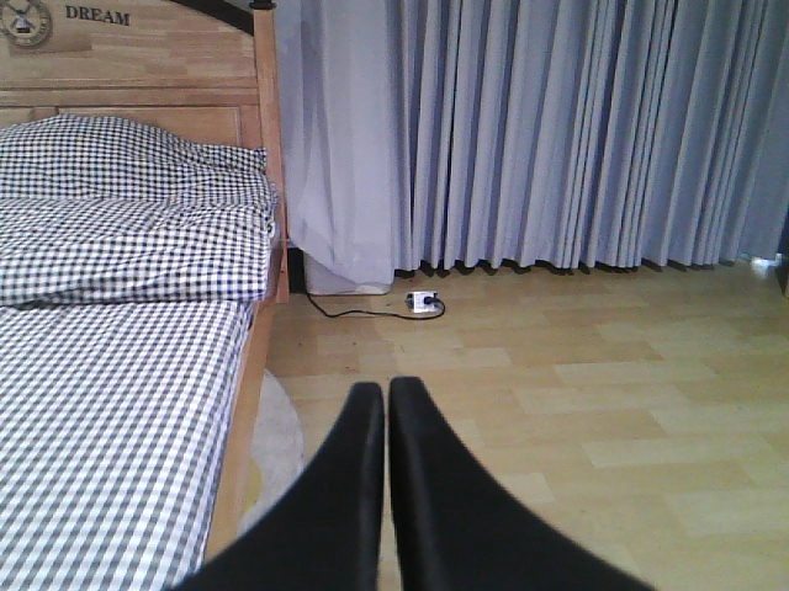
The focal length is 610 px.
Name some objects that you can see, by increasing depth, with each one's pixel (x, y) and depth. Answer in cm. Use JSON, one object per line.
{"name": "checkered pillow", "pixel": [62, 155], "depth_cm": 176.1}
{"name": "wooden bed", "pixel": [190, 73], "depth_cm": 196.9}
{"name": "gray curtain", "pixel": [339, 67], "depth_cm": 211.8}
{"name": "white power strip", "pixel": [414, 301], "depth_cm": 229.4}
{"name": "gray curtain", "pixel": [565, 133], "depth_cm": 241.5}

